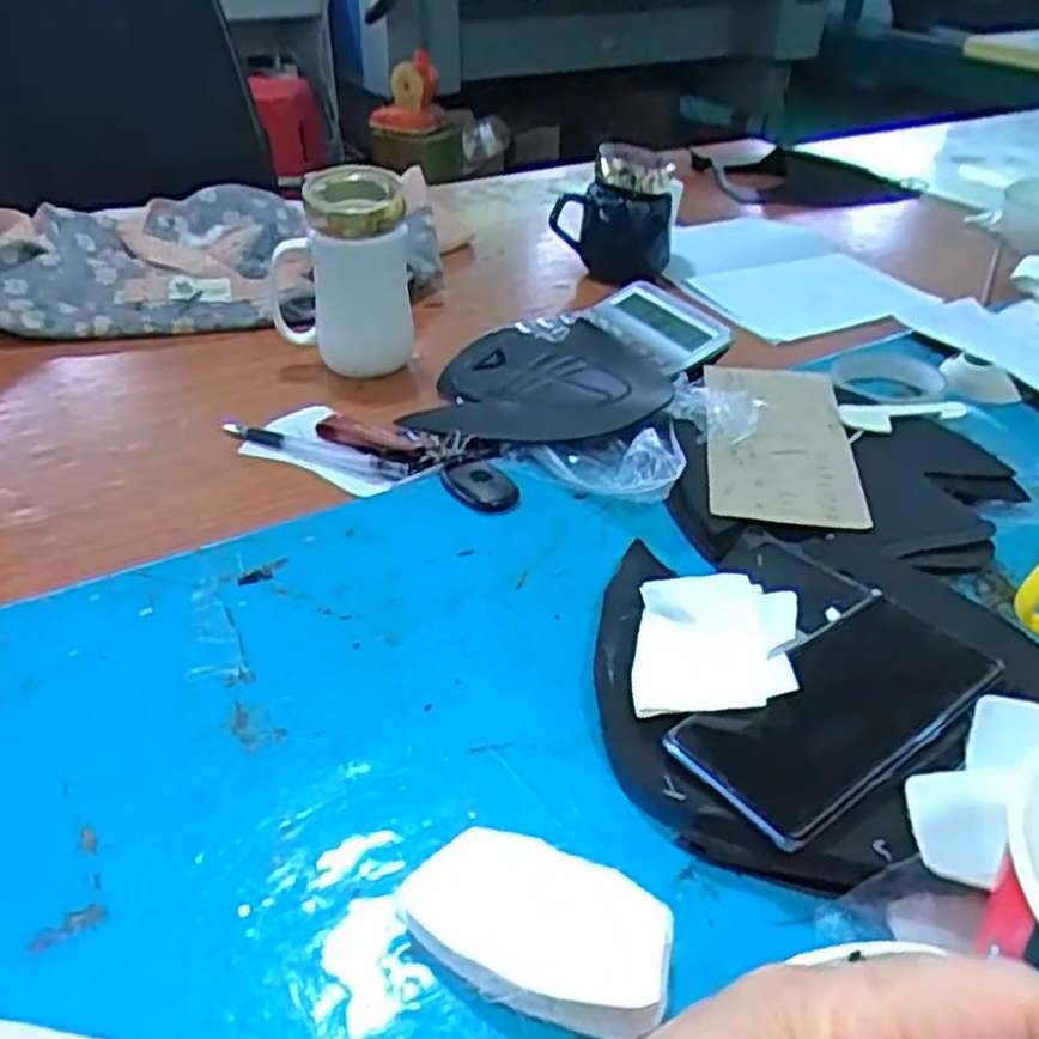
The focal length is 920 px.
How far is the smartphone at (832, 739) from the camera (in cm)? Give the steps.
Edges: (722, 799), (933, 626)
True span across the view ≈ 12.3 cm
Apparent span = √((933 - 722)² + (799 - 626)²) = 273 px
Depth = focal length × true span / apparent span = 920 × 12.3 / 273 = 41.5 cm
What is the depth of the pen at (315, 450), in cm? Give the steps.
Edges: (221, 425), (406, 476)
True span across the view ≈ 13.5 cm
Apparent span = √((406 - 221)² + (476 - 425)²) = 192 px
Depth = focal length × true span / apparent span = 920 × 13.5 / 192 = 64.7 cm
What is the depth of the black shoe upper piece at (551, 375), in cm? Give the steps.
Edges: (397, 419), (672, 386)
True span across the view ≈ 20.9 cm
Apparent span = √((672 - 397)² + (419 - 386)²) = 277 px
Depth = focal length × true span / apparent span = 920 × 20.9 / 277 = 69.4 cm
